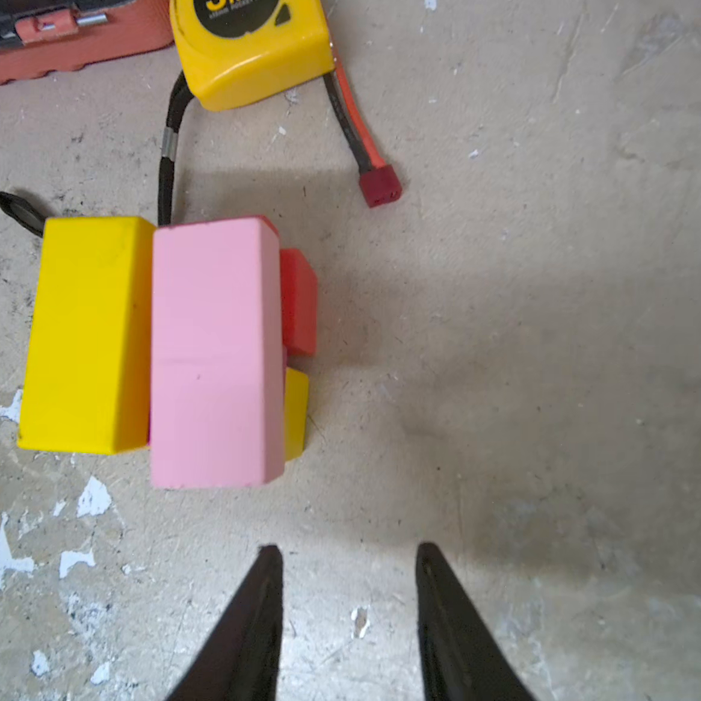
> With the gripper at the image centre, which of its sides is more likely to bump the tower at (213,354), right or left? Answer in JSON.
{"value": "left"}
> Turning the photo upside down by spinning it 180 degrees, on which side would the tower at (213,354) appear, left or right? Answer in JSON.
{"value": "right"}
> If objects were handed over in order from the top of the image to the bottom, which of the tape measure at (251,35) or the tower at (213,354) would be handed over last? Answer in JSON.
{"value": "the tower"}
